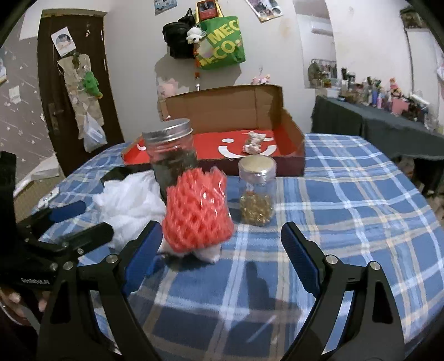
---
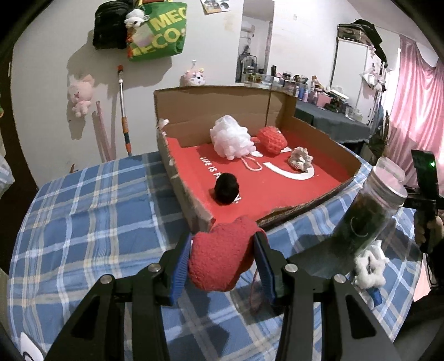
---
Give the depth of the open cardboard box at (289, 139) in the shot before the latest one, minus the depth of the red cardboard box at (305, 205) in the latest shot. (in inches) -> 5.7
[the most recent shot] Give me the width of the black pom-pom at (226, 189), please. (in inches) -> 1.3
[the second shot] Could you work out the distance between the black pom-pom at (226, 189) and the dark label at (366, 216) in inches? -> 7.1
